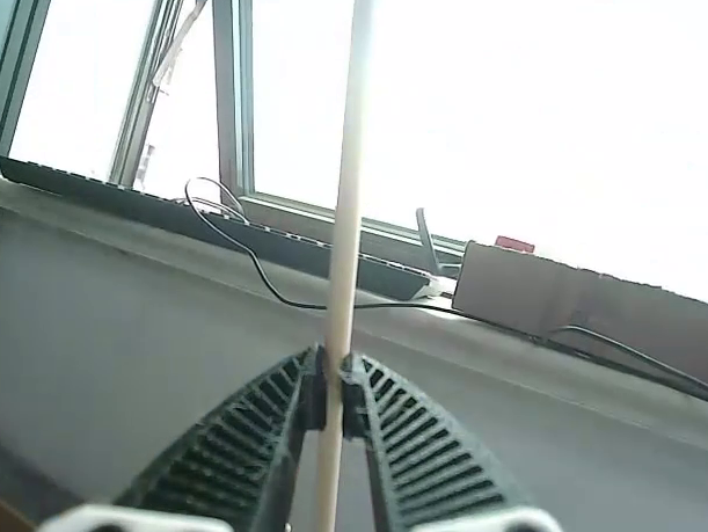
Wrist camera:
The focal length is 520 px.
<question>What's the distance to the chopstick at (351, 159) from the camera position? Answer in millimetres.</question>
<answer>approximately 116 millimetres</answer>
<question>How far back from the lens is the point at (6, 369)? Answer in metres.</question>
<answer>approximately 0.589 metres</answer>
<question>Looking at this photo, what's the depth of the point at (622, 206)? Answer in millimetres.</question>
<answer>approximately 674 millimetres</answer>
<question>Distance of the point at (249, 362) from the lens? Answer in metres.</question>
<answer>approximately 0.460 metres</answer>
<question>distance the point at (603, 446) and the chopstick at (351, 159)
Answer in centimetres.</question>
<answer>approximately 31.6 centimetres</answer>
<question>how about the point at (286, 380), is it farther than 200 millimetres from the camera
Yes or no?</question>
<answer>no</answer>
